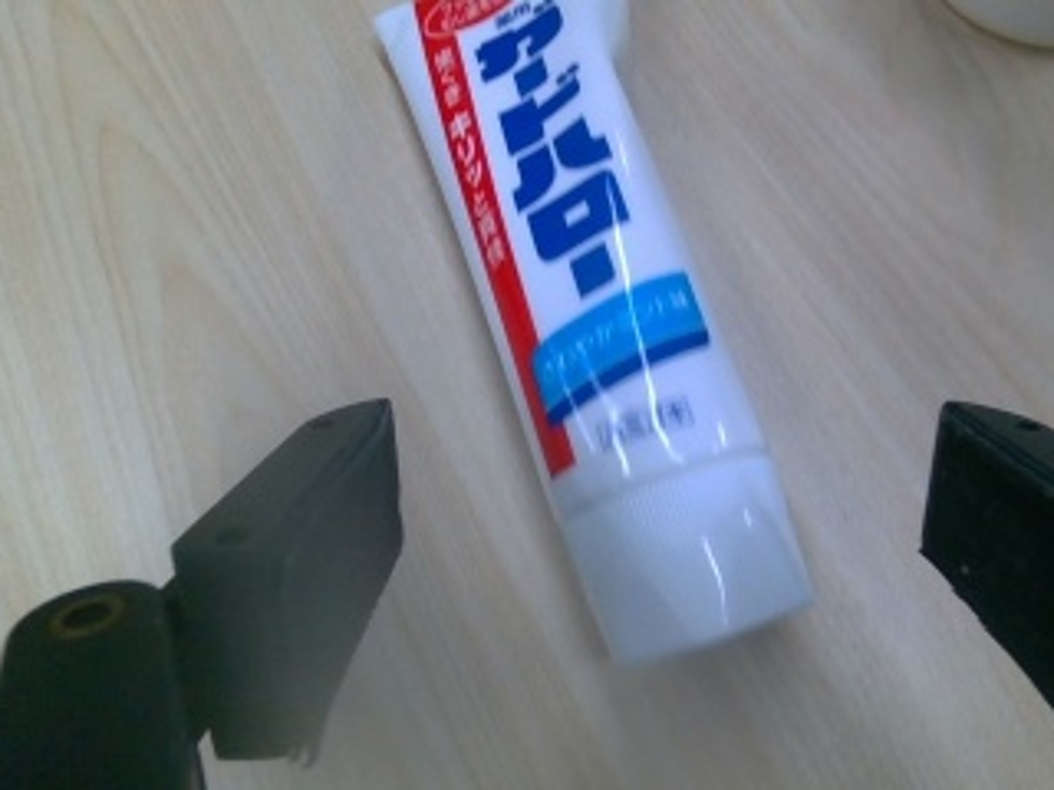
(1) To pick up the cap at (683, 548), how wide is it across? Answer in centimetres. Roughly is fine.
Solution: 3cm
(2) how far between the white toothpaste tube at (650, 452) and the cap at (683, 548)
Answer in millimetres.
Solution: 15mm
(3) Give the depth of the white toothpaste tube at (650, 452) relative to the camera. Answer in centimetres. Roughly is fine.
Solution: 11cm
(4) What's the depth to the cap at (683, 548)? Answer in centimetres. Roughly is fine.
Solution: 11cm
